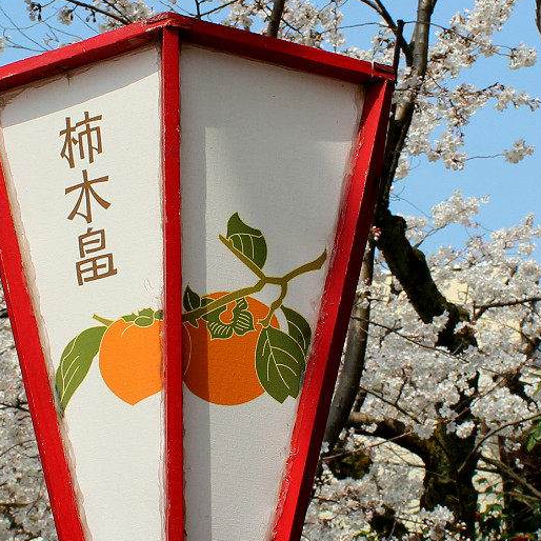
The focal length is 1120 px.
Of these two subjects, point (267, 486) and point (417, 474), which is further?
point (417, 474)

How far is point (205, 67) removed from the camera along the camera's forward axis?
8.45ft

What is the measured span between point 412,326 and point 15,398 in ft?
9.74

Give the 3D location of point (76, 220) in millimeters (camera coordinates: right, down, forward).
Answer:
(-447, -116, 2579)

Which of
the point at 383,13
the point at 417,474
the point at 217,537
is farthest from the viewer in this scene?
the point at 417,474

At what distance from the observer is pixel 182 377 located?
2.33 metres

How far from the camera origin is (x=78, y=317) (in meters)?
2.49

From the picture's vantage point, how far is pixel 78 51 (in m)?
2.60

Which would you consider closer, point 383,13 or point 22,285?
point 22,285

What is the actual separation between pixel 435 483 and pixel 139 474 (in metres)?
5.28

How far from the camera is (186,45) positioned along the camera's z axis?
256 centimetres

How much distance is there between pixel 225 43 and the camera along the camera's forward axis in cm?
259

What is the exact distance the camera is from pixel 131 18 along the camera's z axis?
24.1 ft

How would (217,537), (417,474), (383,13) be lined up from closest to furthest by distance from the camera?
(217,537), (383,13), (417,474)

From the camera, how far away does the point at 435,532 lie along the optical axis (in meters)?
6.81

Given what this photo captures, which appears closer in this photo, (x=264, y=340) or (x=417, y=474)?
(x=264, y=340)

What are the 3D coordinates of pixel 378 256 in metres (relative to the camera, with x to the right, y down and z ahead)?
(1.06, -0.13, 11.34)

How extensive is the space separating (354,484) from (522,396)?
1380 mm

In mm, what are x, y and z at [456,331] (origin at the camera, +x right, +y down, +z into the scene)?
(1201, 398, 7441)

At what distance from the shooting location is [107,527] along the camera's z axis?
2.33 meters

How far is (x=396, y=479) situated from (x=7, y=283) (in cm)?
589

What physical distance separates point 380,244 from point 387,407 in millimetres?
1907

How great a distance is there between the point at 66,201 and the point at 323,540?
4.68 m
